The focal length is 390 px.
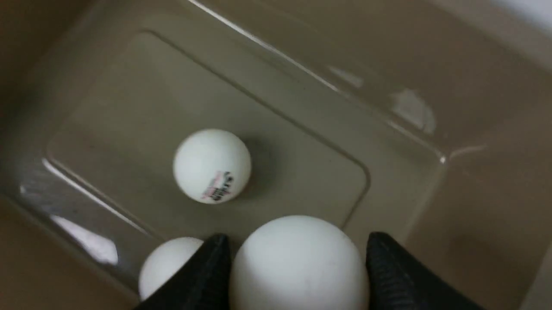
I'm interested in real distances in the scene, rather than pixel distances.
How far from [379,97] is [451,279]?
113 mm

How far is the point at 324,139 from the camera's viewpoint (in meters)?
0.24

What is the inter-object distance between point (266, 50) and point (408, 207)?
0.433 ft

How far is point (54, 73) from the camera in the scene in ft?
0.80

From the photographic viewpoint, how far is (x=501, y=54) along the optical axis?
17.2 centimetres

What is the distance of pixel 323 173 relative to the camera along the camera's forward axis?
235mm

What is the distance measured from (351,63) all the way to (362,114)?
3.2 centimetres

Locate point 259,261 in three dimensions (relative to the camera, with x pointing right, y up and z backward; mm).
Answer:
(-7, -27, -105)

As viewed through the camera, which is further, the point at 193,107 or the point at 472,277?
the point at 193,107

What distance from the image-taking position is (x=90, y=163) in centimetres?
23.1

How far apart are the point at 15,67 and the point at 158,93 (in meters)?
0.08

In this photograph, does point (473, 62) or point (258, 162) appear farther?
point (258, 162)

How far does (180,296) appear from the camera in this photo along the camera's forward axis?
3.20 inches

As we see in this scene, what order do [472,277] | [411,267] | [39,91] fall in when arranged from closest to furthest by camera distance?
[411,267]
[472,277]
[39,91]

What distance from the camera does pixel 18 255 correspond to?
0.18 metres

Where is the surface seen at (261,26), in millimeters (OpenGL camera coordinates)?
(-15, 87, -251)

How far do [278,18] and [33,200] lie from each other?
17.8cm

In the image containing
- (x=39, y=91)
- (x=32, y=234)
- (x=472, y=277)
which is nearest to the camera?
(x=472, y=277)

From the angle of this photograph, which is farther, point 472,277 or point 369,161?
point 369,161

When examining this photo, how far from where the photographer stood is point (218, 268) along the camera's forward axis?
0.325 ft

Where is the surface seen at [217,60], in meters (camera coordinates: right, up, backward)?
(-0.043, 0.065, -0.249)

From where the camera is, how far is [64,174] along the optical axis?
230 mm

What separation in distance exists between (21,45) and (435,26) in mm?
223
